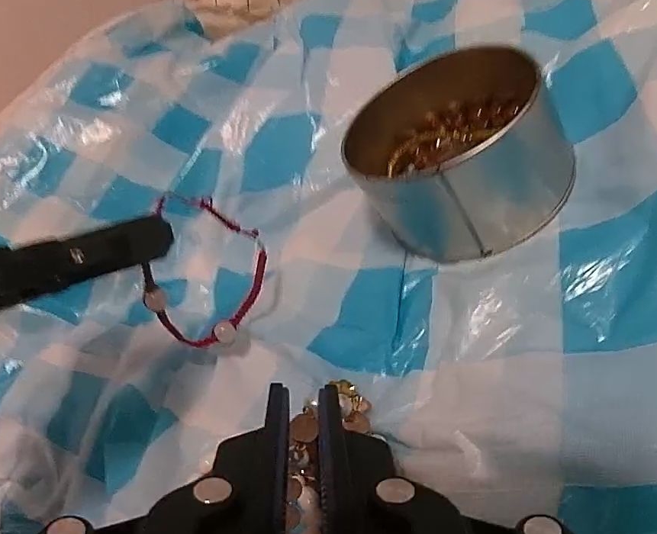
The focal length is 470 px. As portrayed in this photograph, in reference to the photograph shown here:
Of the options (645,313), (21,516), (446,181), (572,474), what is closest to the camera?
(572,474)

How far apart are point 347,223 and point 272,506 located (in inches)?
7.46

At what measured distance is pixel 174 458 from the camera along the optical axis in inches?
7.12

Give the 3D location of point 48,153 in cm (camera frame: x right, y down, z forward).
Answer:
(-28.0, -11.8, 40.3)

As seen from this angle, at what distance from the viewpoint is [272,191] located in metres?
0.285

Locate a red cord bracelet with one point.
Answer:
(226, 269)

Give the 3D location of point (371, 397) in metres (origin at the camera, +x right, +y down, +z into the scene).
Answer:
(0.016, 0.049, 0.171)

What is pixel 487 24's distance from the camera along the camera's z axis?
11.83 inches

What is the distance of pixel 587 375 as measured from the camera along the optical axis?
0.416 feet

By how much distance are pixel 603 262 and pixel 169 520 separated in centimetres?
15.3

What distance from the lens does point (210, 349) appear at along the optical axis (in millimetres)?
236

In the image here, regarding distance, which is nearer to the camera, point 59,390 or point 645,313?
point 645,313

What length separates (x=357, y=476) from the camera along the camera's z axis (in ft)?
0.276

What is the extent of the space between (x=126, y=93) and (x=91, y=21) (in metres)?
0.471

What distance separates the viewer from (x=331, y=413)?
10.7 centimetres

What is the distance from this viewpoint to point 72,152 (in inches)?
16.04

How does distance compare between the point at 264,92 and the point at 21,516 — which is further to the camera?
the point at 264,92

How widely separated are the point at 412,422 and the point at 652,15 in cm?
24.9
